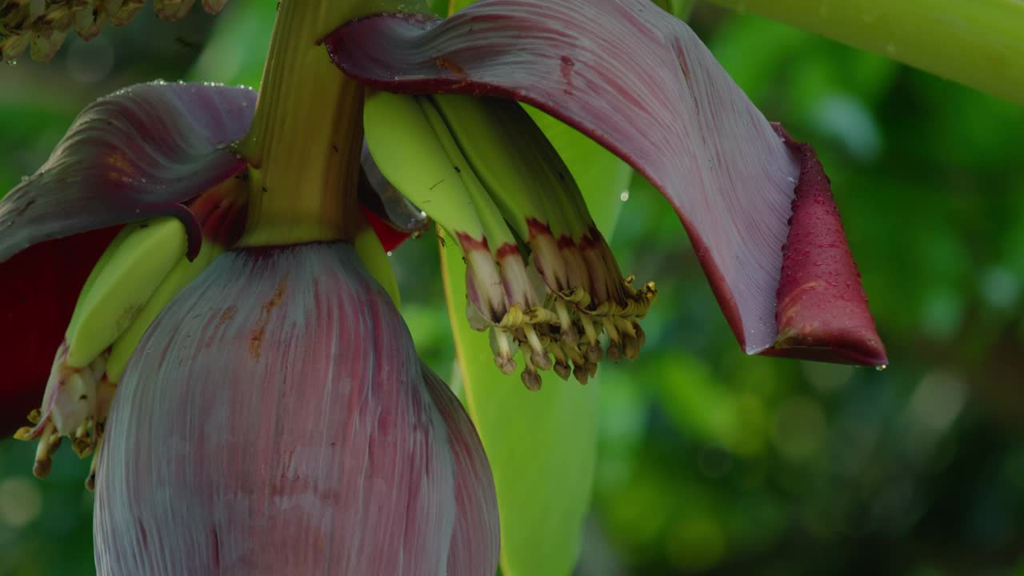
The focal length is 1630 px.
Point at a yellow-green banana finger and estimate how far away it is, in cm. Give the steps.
Location: (158, 306)
Endpoints: (106, 378), (211, 242)
Span in pixels = sqrt((211 - 106)^2 + (378 - 242)^2) = 172 px
Real span: about 5.9 cm
Depth = focal length * real span / span in pixels = 1630 * 5.9 / 172 = 55.9 cm
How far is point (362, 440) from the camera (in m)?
0.480
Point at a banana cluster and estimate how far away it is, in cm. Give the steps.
Location: (125, 320)
Endpoints: (33, 470), (233, 178)
Span in pixels = sqrt((233 - 33)^2 + (470 - 178)^2) = 354 px
Real span: about 11.9 cm
Depth = focal length * real span / span in pixels = 1630 * 11.9 / 354 = 54.8 cm
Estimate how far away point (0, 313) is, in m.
0.558
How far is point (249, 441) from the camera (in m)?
0.473
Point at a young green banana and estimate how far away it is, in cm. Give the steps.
Location: (122, 286)
Endpoints: (66, 363), (172, 218)
Span in pixels = sqrt((172 - 66)^2 + (363 - 218)^2) = 180 px
Real span: about 6.0 cm
Depth = focal length * real span / span in pixels = 1630 * 6.0 / 180 = 54.3 cm
